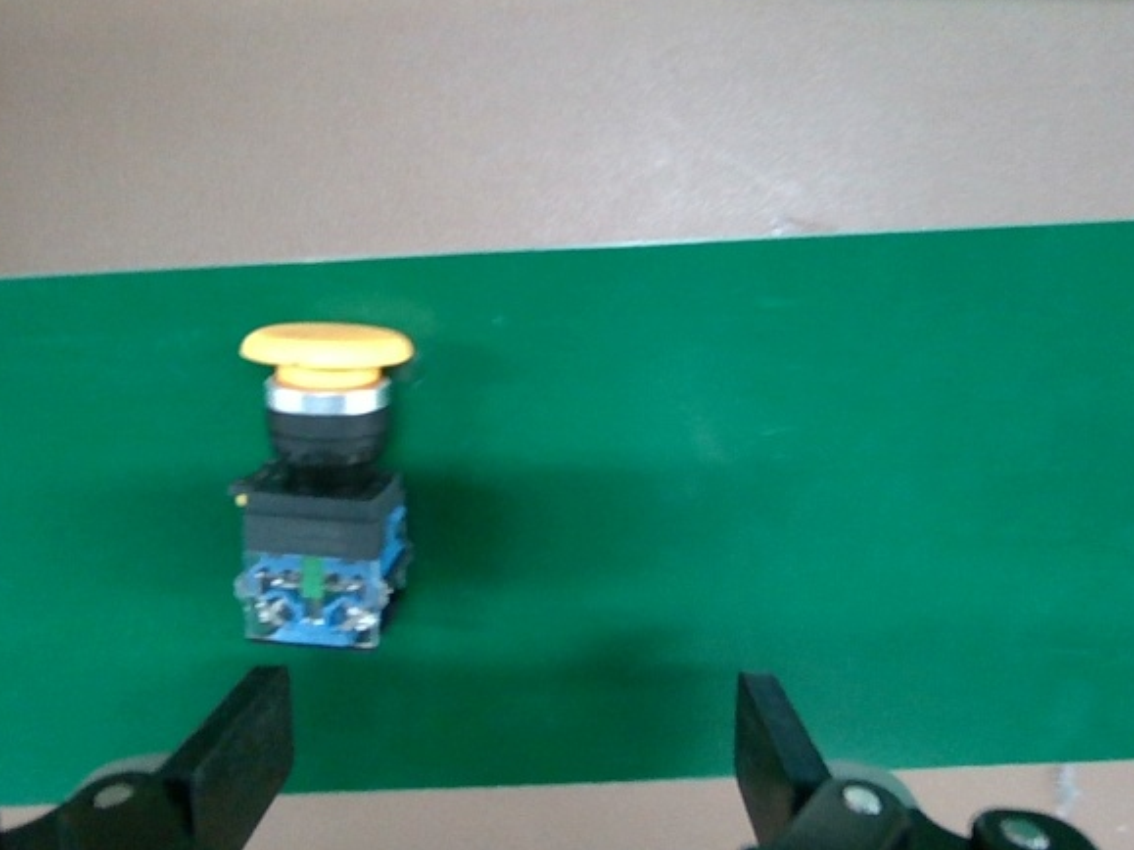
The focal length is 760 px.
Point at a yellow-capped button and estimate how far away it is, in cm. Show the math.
Position in the image: (316, 355)
Edges: (243, 357), (410, 357)
Span in pixels = 410 - 243 = 167 px
Physical span: about 4.0 cm
Distance = focal length * physical span / span in pixels = 760 * 4.0 / 167 = 18.2 cm
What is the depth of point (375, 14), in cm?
26.3
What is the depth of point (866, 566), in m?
0.20
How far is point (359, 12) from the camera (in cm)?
26.3
